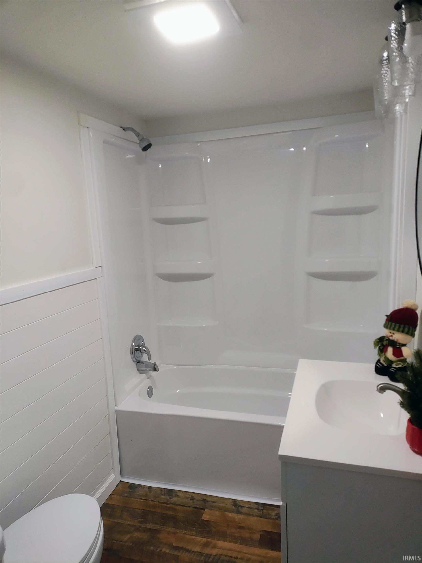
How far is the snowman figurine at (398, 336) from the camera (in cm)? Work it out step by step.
Endpoints: (408, 300), (392, 381)
True size: about 33.4 cm
Size in the image = sqrt((408 - 392)^2 + (381 - 300)^2) = 83 px
Focal length: about 410 px
Distance = focal length * true size / size in the image = 410 * 33.4 / 83 = 165.0 cm
